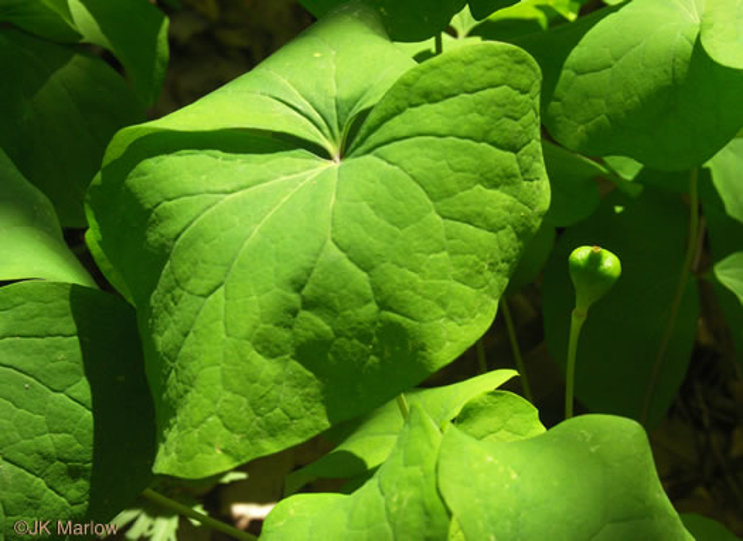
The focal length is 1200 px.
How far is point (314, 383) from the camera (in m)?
0.330
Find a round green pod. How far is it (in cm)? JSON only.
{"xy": [592, 274], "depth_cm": 34.7}
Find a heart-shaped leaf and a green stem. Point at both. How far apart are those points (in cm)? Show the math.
Heart-shaped leaf: pixel (387, 429), depth: about 38.9 cm
Green stem: pixel (677, 298), depth: about 45.6 cm
Gap across the image: about 11.9 cm
Depth gap = 45.6 - 38.9 = 6.7 cm
Straight-line distance = sqrt(gap across the image^2 + depth gap^2) = sqrt(11.9^2 + 6.7^2) = 13.7 cm
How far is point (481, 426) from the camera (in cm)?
36.3
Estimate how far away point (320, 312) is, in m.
0.332
